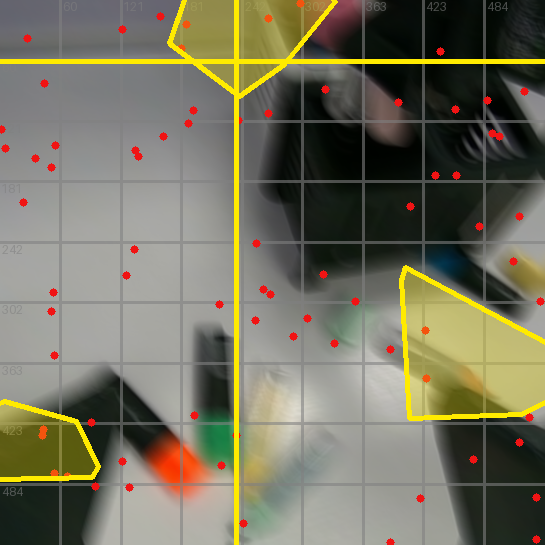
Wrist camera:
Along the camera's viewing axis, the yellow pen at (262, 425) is 0.395 m out.
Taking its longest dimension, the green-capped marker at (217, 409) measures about 0.105 m.
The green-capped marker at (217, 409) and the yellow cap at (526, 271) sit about 0.315 m from each other.
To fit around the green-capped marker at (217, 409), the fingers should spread 0.026 m.
